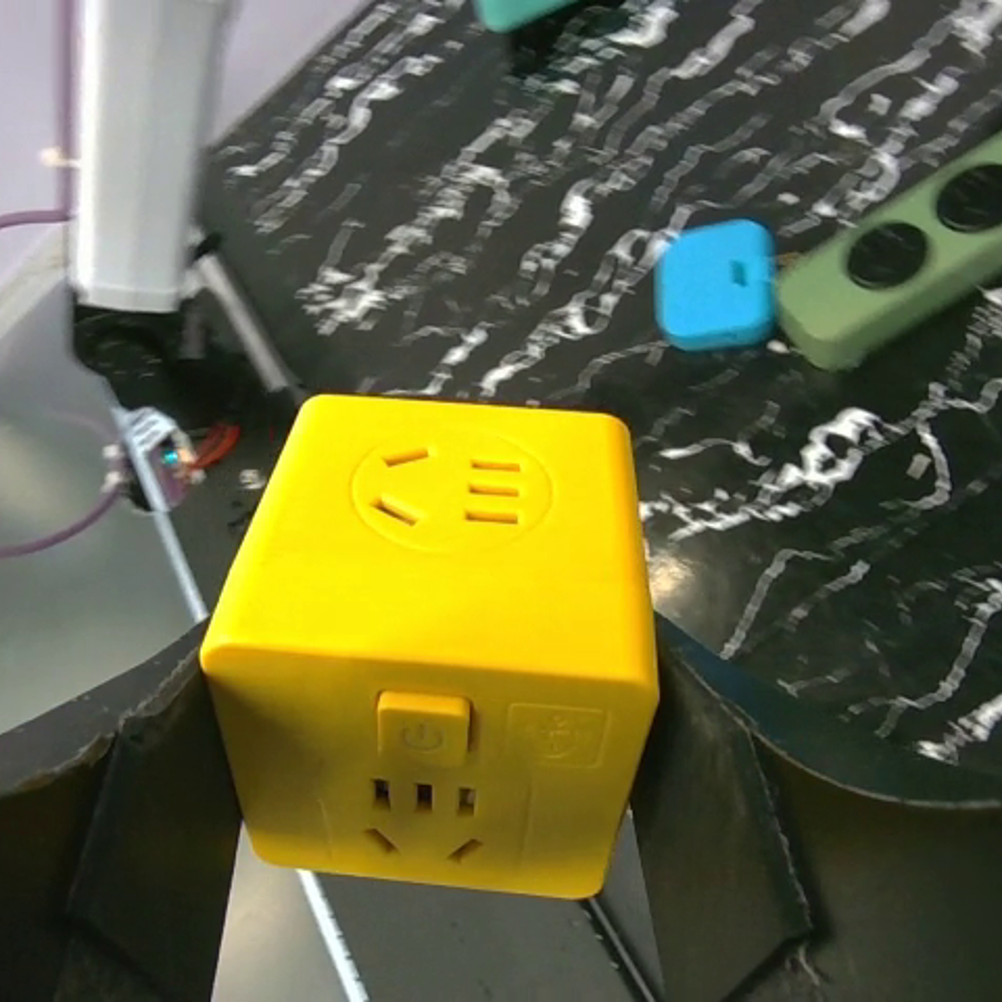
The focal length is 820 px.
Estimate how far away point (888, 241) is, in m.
0.378
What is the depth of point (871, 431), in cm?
38.3
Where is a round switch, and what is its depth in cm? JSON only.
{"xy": [888, 255], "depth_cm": 37.6}
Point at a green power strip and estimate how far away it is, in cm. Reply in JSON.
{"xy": [1000, 203], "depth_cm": 36.1}
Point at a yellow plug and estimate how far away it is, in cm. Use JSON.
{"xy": [428, 652], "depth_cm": 10.1}
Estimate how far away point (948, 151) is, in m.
0.410
